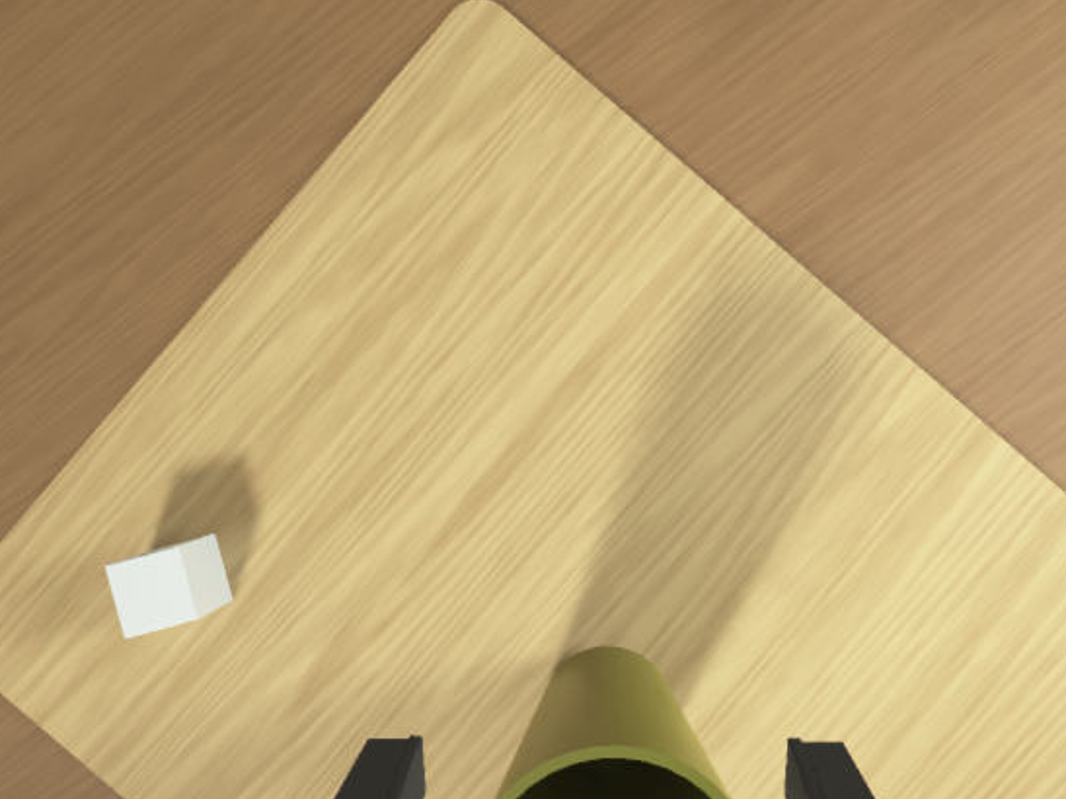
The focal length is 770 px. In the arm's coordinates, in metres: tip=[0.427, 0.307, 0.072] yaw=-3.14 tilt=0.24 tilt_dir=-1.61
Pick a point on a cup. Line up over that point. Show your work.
Cup: pixel (612, 796)
Spot straight below the gripper: (600, 568)
Error right in the image ≈ 0.005 m
Error up in the image ≈ -0.080 m
Image right, in the arm's axes = (cos(yaw), sin(yaw)) = (cos(-3.14), sin(-3.14)) = (-1.000, -0.002)
Image up, in the arm's axes = (-sin(yaw), cos(yaw)) = (0.002, -1.000)
Move = error right × image right + error up × image up = 0.005 × (-1.000, -0.002) + (-0.080) × (0.002, -1.000) = (-0.005, 0.080) m
Target = tip + move = (0.427, 0.307) + (-0.005, 0.080) = (0.422, 0.387) m
Length of the move = √((-0.005)² + 0.080²) = 0.080 m
Lined up to begin with (within 0.02 m)? 0.080 ≥ 0.02, so no
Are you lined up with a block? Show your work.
Block: pixel (168, 585)
Spot straight below the gripper: (600, 568)
Error right in the image ≈ -0.153 m
Error up in the image ≈ -0.001 m
Image right, in the arm's axes = (cos(yaw), sin(yaw)) = (cos(-3.14), sin(-3.14)) = (-1.000, -0.002)
Image up, in the arm's axes = (-sin(yaw), cos(yaw)) = (0.002, -1.000)
Move = error right × image right + error up × image up = -0.153 × (-1.000, -0.002) + (-0.001) × (0.002, -1.000) = (0.153, 0.001) m
Target = tip + move = (0.427, 0.307) + (0.153, 0.001) = (0.580, 0.308) m
Length of the move = √(0.153² + 0.001²) = 0.153 m
Lined up (within 0.02 m)? 0.153 ≥ 0.02, so no
